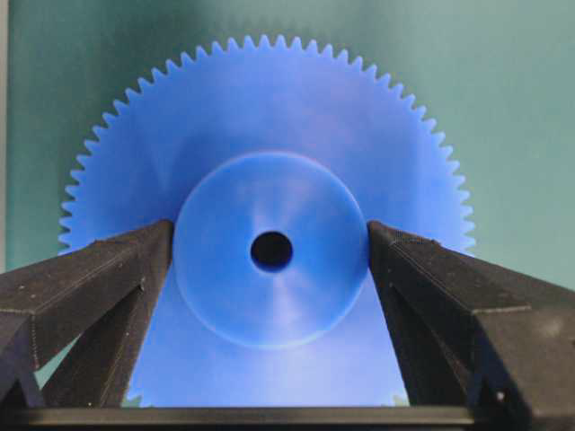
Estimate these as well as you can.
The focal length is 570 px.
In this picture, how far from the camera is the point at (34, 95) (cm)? That's 17.3 cm.
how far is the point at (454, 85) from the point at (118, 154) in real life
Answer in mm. Close to 110 mm.
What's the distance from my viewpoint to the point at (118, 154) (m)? Close to 0.168 m.
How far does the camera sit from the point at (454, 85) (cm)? The depth is 18.8 cm.
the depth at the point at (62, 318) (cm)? Somewhere near 10.5 cm.
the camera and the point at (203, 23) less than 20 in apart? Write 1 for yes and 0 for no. 1
